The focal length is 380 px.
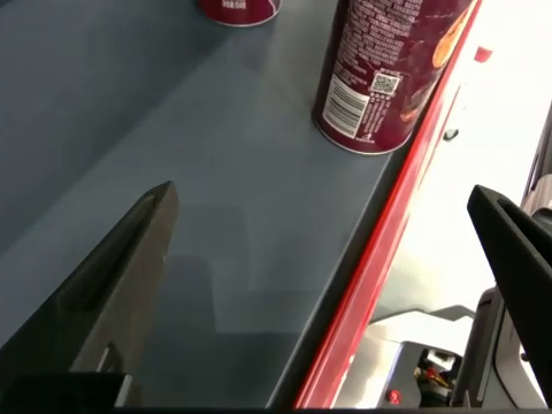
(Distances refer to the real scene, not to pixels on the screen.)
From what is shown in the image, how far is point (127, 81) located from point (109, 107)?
0.079ft

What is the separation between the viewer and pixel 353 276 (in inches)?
7.64

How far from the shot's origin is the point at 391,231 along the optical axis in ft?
0.68

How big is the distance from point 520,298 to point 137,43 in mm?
273

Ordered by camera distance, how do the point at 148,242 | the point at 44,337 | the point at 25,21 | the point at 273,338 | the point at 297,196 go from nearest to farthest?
the point at 44,337 < the point at 148,242 < the point at 273,338 < the point at 297,196 < the point at 25,21

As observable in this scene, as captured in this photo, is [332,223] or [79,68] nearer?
[332,223]

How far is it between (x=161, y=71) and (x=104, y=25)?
0.07m

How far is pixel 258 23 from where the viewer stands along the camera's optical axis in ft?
0.92

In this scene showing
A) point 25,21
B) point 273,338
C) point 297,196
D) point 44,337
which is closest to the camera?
point 44,337

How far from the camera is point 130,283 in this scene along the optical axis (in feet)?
0.30

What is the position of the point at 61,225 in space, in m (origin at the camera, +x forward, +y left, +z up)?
(0.197, 0.109, -0.010)

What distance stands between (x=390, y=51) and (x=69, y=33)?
0.730ft

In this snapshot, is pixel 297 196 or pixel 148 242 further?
pixel 297 196

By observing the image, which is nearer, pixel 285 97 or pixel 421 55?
pixel 421 55

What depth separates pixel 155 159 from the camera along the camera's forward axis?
0.22 m

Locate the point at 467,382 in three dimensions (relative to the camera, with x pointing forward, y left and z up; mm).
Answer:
(362, -192, -176)

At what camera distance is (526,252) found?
96mm

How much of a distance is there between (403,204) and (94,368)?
0.601 ft

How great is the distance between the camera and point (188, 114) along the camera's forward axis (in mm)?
238

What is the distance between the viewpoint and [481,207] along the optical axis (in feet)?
0.39

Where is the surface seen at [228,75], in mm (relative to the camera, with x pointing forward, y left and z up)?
(257, 32, 88)

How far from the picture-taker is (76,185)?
0.21 meters
